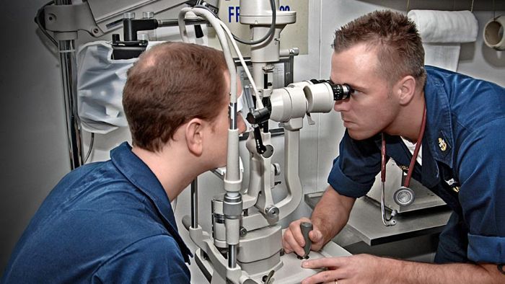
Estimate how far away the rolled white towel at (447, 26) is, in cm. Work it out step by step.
Endpoints: (408, 18), (475, 18)
Actual span ~ 28.5 cm
Apparent span = 475 - 408 = 67 px
Focal length ~ 490 px
Distance from the camera = focal length * actual span / apparent span = 490 * 28.5 / 67 = 208.4 cm
